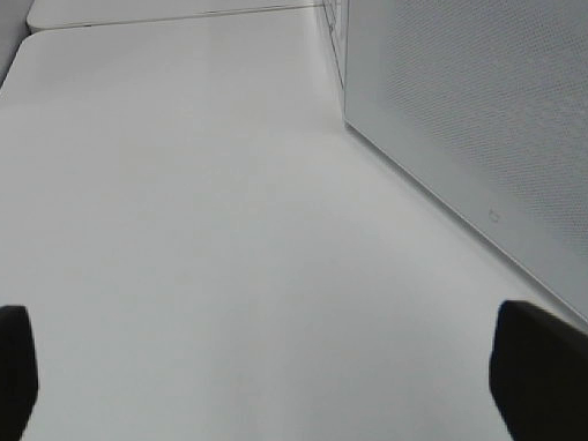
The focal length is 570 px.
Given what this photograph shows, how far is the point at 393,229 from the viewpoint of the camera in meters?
0.458

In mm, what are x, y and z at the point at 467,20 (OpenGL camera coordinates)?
(107, 124, -356)

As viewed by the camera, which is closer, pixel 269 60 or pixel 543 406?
pixel 543 406

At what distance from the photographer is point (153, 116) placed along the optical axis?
565 mm

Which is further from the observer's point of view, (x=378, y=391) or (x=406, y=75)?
(x=406, y=75)

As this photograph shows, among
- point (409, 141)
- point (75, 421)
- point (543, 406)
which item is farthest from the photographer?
point (409, 141)

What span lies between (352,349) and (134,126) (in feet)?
1.030

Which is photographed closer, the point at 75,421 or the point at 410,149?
the point at 75,421

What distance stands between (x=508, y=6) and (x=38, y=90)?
486mm

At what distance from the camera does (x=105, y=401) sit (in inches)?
14.79

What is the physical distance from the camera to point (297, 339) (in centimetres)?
39.8

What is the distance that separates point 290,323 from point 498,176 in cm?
17.5

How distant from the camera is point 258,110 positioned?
0.562 meters

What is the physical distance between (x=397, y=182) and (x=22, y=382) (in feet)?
1.337

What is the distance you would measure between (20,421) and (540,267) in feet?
1.231

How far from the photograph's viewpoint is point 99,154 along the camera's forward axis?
533 millimetres

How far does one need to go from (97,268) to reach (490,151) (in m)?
0.304

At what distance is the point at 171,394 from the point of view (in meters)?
0.377

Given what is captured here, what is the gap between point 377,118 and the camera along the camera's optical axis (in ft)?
1.620

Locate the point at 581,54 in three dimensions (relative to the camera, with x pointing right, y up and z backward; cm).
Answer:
(14.8, 8.6, -30.1)

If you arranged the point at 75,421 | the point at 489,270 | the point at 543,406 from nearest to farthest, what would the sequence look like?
1. the point at 543,406
2. the point at 75,421
3. the point at 489,270

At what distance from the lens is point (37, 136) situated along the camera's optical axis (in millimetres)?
554

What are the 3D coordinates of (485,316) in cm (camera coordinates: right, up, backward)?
(13.1, -6.6, -40.4)
